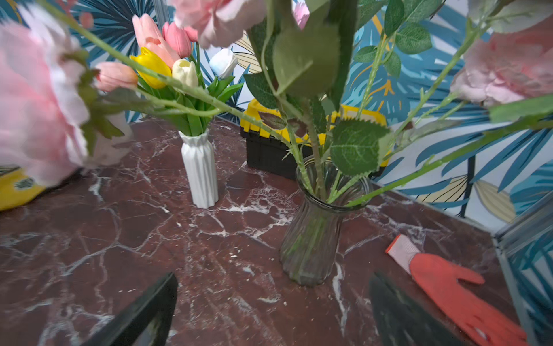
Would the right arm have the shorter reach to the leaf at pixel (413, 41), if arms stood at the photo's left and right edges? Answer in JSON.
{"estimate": "yes"}

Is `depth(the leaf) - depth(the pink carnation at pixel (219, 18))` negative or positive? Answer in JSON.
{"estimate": "positive"}

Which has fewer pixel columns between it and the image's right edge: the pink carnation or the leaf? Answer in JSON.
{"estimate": "the leaf"}

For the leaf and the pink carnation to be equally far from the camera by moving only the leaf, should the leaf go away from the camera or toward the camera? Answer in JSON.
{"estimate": "toward the camera"}

